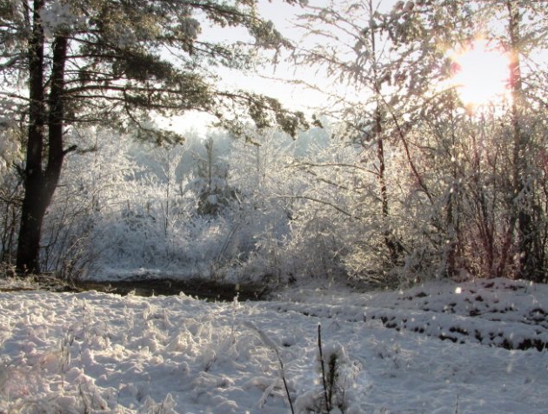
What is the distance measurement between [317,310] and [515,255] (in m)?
3.33

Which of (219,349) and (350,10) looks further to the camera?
(350,10)

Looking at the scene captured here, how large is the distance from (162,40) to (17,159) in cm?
460

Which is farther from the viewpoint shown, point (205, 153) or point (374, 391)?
point (205, 153)

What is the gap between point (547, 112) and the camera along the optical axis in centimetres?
662

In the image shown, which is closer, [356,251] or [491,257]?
[491,257]

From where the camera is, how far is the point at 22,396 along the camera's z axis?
312cm

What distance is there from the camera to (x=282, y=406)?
11.6ft

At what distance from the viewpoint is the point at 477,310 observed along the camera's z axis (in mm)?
6359

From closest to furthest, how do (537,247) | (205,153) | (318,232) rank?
(537,247), (318,232), (205,153)

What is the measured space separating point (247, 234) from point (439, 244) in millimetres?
12812

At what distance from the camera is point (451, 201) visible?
7.65 metres

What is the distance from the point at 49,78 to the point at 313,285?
7.83 meters

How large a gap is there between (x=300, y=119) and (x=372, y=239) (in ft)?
9.27

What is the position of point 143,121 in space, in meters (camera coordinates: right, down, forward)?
(-2.76, -1.81, 10.10)

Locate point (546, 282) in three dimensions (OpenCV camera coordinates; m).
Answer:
(4.44, 1.23, 7.65)

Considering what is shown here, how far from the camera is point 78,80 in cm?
894

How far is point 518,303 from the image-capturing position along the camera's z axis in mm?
6196

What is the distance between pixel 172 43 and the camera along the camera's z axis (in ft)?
30.9

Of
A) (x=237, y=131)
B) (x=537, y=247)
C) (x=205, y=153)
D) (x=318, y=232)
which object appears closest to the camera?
(x=537, y=247)

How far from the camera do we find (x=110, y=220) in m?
22.7

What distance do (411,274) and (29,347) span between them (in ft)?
21.2

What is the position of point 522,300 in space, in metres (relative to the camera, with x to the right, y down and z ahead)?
(3.29, 1.24, 6.22)
